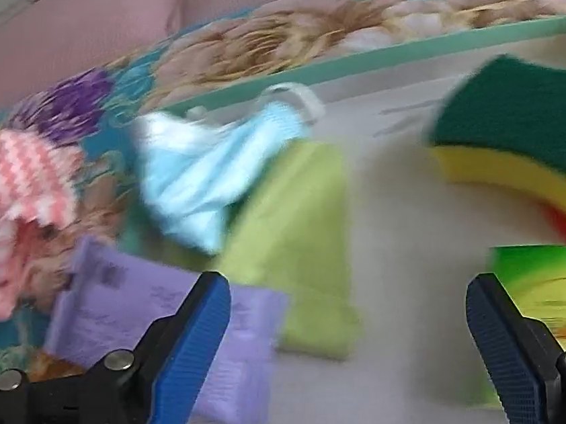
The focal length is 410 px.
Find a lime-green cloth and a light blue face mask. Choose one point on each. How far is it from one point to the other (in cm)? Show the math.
Lime-green cloth: at (286, 240), depth ≈ 20.0 cm
Light blue face mask: at (196, 168), depth ≈ 17.6 cm
Offset across the image ≈ 5.2 cm
Depth offset = 20.0 − 17.6 = 2.4 cm
Distance = √(offset across the image² + depth offset²) = √(5.2² + 2.4²) = 5.7 cm
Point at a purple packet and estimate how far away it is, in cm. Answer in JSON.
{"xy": [118, 292], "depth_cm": 15.6}
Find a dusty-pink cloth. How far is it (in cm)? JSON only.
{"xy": [32, 174], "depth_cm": 25.3}
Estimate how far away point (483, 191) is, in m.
0.198
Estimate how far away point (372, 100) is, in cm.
25.0
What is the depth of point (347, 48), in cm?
31.2
